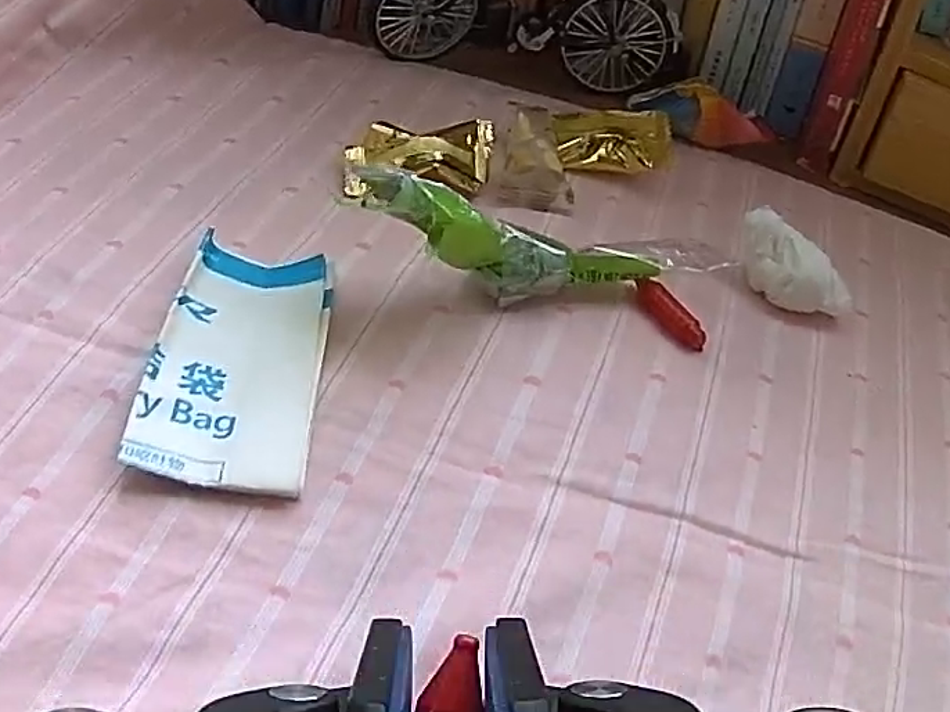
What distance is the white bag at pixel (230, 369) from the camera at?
14.7 in.

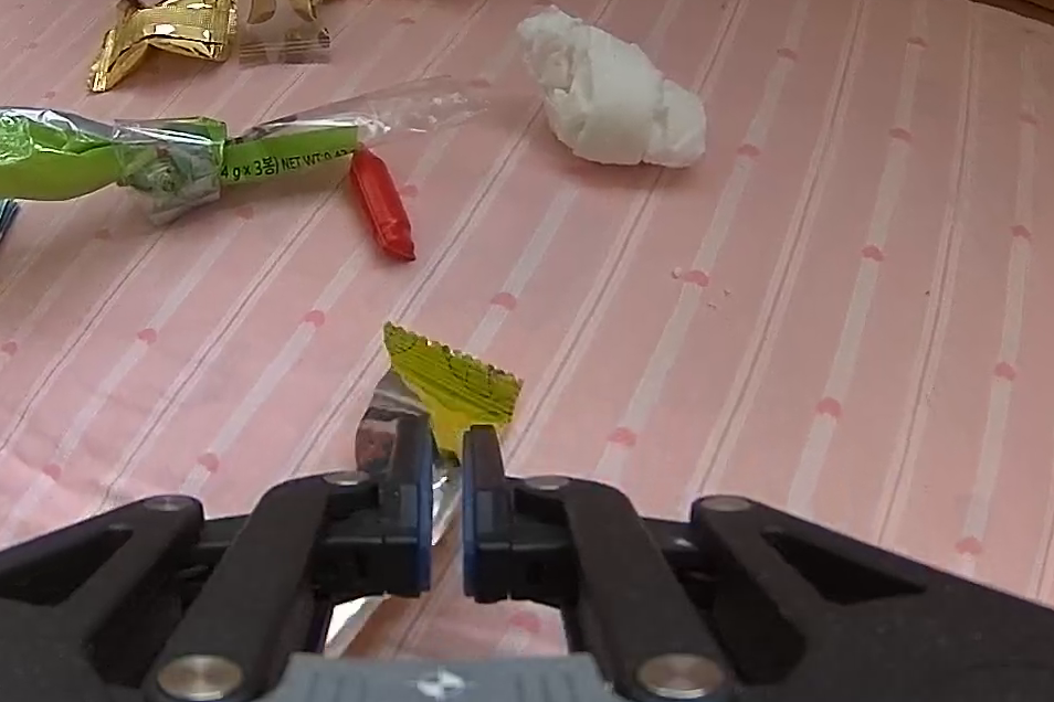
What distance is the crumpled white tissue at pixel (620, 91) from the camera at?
8.9 in.

